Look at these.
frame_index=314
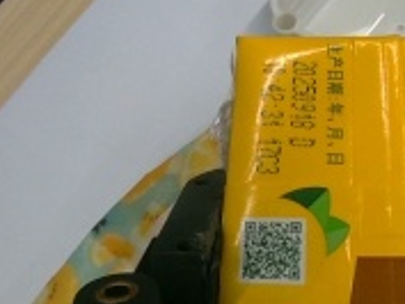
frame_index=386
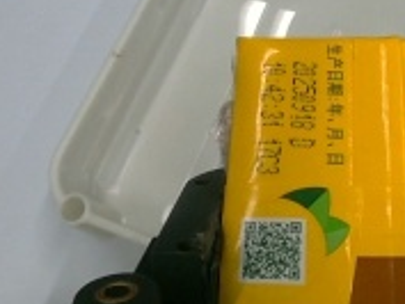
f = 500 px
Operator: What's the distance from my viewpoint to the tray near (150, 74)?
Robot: Somewhere near 310 millimetres.
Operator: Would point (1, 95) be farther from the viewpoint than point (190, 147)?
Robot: yes
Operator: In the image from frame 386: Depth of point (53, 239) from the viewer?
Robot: The camera is 294 millimetres from point (53, 239).
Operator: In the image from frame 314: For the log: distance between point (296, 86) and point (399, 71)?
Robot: Best guess: 18 millimetres.
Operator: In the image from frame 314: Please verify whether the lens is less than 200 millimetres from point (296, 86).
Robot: yes
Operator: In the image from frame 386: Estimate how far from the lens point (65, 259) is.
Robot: About 289 millimetres.
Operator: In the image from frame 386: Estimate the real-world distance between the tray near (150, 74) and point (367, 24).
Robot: I'd say 135 millimetres.
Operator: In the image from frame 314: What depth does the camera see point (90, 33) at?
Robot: Somewhere near 381 millimetres.
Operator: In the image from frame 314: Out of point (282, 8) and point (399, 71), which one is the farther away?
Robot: It would be point (282, 8).
